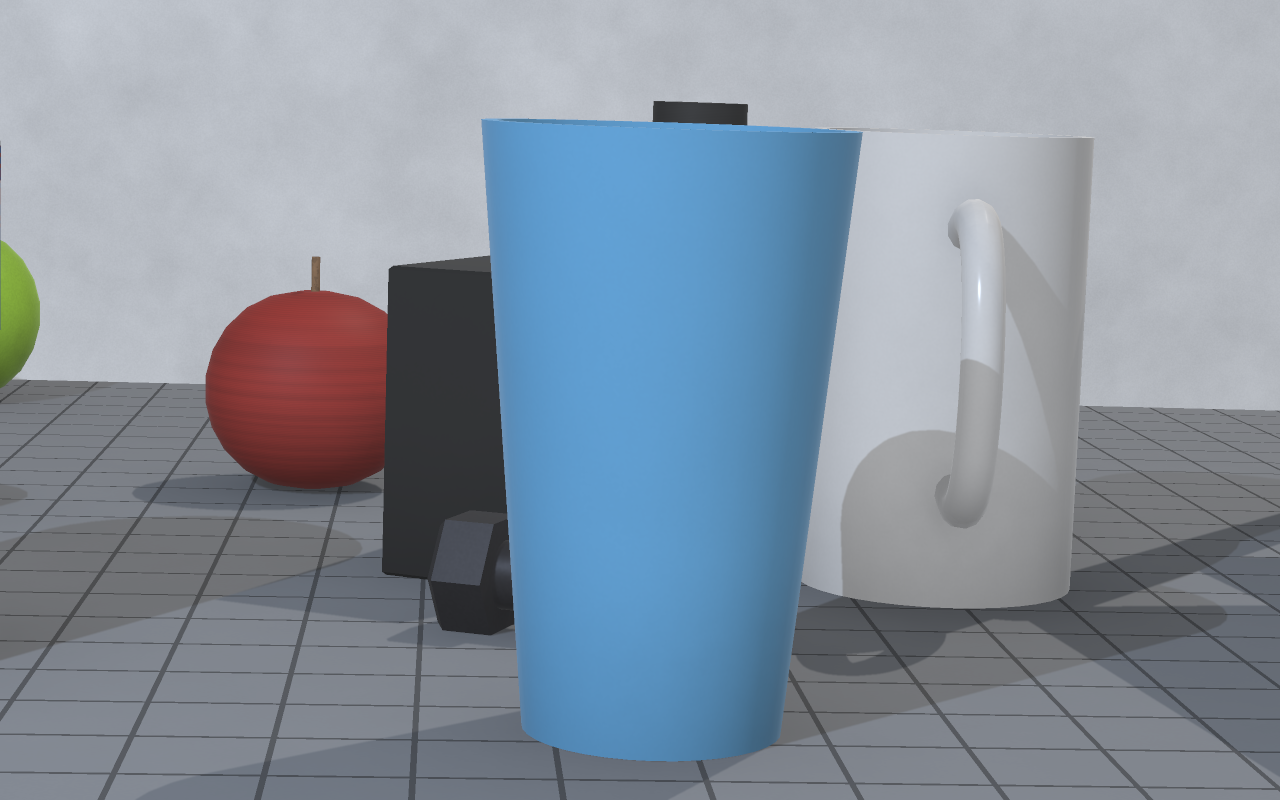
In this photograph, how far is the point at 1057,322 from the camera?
62.0cm

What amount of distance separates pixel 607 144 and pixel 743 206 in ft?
0.086

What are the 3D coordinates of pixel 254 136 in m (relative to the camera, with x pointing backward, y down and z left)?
(-1.196, -0.122, 0.178)

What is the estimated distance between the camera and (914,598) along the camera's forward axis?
0.619 m

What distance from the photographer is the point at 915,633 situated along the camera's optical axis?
0.589m

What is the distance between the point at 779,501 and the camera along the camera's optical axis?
0.470 m

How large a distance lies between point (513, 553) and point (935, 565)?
16.4 cm

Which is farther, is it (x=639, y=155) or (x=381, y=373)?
(x=381, y=373)

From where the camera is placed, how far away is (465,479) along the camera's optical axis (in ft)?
2.046

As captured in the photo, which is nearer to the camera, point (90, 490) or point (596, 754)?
point (596, 754)

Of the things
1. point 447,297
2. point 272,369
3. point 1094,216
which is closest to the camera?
point 447,297

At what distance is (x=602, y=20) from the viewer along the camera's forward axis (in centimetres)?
120.1

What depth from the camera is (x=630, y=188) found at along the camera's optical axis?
449mm

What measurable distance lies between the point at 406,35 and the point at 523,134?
0.752 metres

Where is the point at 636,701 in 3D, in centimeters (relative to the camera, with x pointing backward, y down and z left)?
(-46.8, 5.5, 0.1)

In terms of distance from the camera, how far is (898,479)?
2.025ft

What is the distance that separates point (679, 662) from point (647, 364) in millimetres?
55
